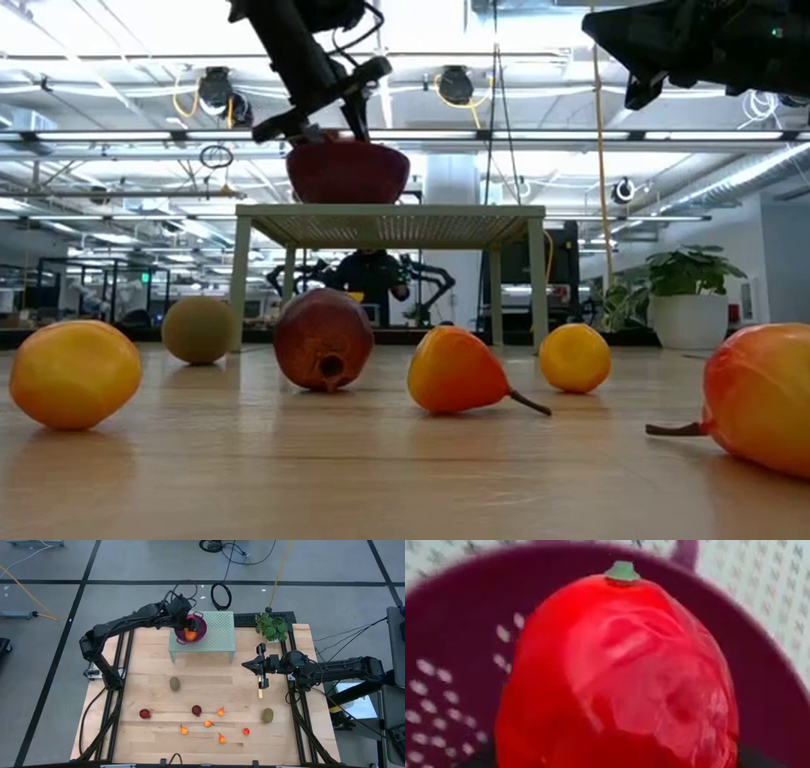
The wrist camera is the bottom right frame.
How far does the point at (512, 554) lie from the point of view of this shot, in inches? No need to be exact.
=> 5 inches
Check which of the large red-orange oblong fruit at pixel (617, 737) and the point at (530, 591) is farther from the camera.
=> The point at (530, 591)
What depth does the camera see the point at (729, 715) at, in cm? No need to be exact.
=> 8 centimeters
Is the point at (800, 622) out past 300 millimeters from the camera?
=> Nope
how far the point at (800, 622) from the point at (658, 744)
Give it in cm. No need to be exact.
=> 20 centimeters
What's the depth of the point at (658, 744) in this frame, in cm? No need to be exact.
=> 7 centimeters
